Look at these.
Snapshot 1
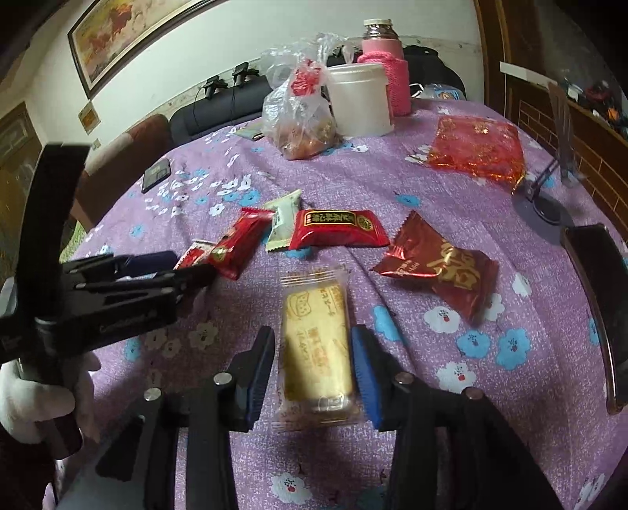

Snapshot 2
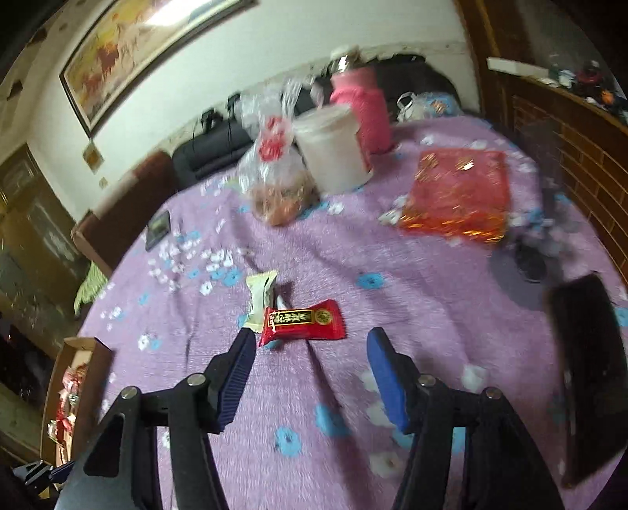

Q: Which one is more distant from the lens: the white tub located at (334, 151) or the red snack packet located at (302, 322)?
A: In terms of distance to the camera, between the white tub located at (334, 151) and the red snack packet located at (302, 322) the larger belongs to the white tub.
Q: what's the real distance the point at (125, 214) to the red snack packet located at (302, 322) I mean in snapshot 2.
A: The straight-line distance between the point at (125, 214) and the red snack packet located at (302, 322) is 157.2 centimeters.
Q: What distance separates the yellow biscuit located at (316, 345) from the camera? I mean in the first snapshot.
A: From where the picture was taken, the yellow biscuit located at (316, 345) is about 11.8 centimeters away.
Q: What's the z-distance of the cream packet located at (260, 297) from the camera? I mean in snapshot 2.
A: The cream packet located at (260, 297) appears at a camera distance of 21.1 centimeters.
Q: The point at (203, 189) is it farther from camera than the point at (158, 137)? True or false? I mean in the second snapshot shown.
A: false
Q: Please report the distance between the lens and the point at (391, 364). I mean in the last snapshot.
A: Measured from the camera, the point at (391, 364) is 8.6 centimeters away.
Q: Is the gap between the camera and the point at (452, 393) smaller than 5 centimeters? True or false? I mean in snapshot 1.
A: false
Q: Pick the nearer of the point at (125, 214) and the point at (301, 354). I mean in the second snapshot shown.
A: Out of the point at (125, 214) and the point at (301, 354), closest to the camera is the point at (301, 354).
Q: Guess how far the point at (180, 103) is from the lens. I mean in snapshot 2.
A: The depth at the point at (180, 103) is 122.9 centimeters.
